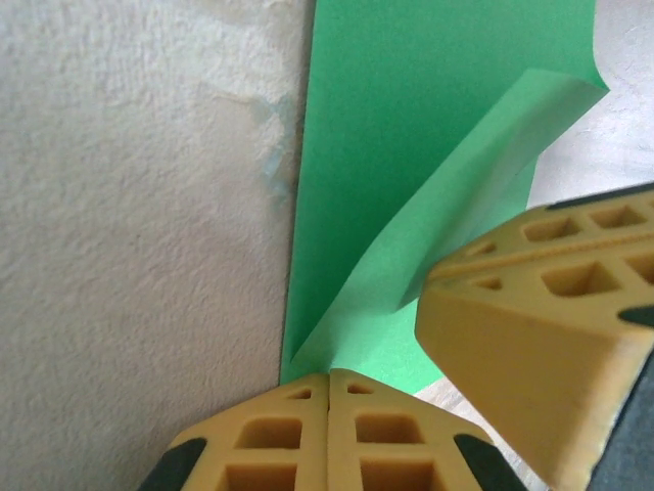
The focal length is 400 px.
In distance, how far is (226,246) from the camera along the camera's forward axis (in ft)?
0.215

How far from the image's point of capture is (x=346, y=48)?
0.067 m

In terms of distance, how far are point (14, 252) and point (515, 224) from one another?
9.4cm

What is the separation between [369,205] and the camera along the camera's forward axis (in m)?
0.081

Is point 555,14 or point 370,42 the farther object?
point 555,14

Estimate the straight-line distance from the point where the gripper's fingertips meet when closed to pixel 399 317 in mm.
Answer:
25

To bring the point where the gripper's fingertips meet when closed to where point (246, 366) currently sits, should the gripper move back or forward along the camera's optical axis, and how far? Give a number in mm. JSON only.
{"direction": "back", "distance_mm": 17}

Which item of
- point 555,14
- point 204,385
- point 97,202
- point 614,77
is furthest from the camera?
point 614,77

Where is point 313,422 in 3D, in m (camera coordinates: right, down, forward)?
(-0.002, 0.031, 0.068)

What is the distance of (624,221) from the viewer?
8.3 cm

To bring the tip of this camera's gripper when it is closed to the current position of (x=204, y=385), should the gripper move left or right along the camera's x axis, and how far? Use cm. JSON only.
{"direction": "left", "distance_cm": 2.2}

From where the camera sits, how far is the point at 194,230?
0.061 meters

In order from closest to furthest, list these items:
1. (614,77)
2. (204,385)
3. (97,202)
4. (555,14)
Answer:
(97,202)
(204,385)
(555,14)
(614,77)

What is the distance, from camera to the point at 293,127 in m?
0.067

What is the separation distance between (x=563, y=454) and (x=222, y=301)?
61mm

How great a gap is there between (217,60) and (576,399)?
0.073 metres

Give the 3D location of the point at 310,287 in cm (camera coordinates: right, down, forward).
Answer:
(-0.3, 0.9, 7.9)

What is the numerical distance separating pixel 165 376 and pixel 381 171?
0.055m

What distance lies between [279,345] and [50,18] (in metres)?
0.062

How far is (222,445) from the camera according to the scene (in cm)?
6.2

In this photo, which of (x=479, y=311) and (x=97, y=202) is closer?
(x=97, y=202)

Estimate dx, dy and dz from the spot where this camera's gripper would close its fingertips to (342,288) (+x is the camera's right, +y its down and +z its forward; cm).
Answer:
(0.3, -2.5, -1.0)

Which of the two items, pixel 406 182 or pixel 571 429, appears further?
pixel 406 182

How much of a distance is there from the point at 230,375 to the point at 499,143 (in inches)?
3.41

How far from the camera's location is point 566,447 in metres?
0.063

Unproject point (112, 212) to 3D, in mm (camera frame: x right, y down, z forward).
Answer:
(-28, -4, 53)

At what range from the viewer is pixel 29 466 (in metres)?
0.056
